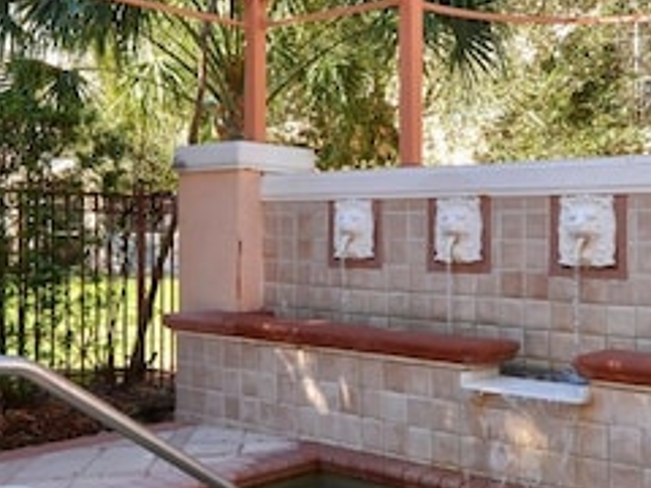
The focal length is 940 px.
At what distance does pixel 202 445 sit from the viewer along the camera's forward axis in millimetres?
5622

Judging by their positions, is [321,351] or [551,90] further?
[551,90]

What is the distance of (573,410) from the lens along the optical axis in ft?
14.3

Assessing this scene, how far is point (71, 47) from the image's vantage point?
812cm

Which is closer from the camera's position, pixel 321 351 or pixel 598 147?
pixel 321 351

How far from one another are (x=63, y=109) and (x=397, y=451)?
3.90 m

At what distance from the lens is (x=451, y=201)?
5.24 metres

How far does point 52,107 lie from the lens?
7.51 metres

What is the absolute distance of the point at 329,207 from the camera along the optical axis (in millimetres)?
6024

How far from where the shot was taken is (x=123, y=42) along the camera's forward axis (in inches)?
330

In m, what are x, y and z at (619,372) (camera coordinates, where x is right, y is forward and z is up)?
(1.32, 4.12, -0.58)

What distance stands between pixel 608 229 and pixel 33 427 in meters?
3.98

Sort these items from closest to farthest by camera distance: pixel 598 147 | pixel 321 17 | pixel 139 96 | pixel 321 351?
pixel 321 351, pixel 321 17, pixel 139 96, pixel 598 147

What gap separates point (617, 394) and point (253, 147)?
3108 millimetres

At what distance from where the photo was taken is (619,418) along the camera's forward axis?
4.21 metres

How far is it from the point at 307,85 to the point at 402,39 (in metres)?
4.95

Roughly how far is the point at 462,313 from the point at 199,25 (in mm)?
5188

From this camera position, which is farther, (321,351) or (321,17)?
(321,17)

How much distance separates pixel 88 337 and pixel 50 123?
1.65 metres

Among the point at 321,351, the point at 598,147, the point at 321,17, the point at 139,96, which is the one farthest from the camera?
the point at 598,147

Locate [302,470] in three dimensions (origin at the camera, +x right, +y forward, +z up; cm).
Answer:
(-13, 522, -127)

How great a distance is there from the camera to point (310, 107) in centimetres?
1219

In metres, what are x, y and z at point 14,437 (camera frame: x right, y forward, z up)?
(-1.97, 6.03, -1.24)
